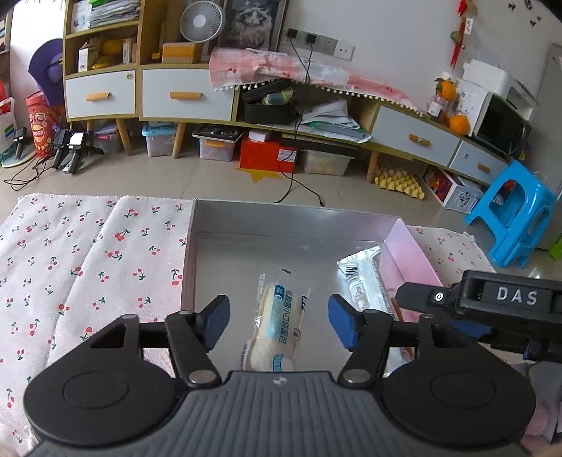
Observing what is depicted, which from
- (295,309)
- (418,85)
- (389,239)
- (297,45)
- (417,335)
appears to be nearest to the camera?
(417,335)

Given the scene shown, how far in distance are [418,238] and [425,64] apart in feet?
3.756

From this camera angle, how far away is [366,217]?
303 millimetres

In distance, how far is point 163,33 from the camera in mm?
708

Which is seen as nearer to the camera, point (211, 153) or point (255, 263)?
point (255, 263)

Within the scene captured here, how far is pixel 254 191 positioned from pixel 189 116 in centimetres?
38.7

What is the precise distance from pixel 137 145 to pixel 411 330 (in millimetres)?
1218

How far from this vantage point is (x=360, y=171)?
1.198 metres

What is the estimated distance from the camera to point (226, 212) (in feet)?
0.860

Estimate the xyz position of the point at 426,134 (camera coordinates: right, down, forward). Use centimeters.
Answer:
(64.0, -45.3, 93.5)

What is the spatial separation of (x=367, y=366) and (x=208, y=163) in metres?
1.064

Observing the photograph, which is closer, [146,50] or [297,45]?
[146,50]

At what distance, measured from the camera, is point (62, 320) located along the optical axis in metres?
0.167

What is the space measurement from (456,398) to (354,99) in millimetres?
1202

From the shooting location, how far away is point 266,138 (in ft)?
3.202

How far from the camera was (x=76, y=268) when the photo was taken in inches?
8.20

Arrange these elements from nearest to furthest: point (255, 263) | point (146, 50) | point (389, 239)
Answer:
1. point (255, 263)
2. point (389, 239)
3. point (146, 50)

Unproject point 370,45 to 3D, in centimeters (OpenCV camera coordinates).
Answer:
(42.2, -88.9, 90.1)

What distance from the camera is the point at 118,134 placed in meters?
0.904

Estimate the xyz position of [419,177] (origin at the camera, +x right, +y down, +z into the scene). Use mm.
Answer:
(823, -360, 1343)

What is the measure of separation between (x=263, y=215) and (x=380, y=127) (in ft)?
2.898

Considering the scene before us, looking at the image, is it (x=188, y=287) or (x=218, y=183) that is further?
(x=218, y=183)

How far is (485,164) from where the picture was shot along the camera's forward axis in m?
1.010
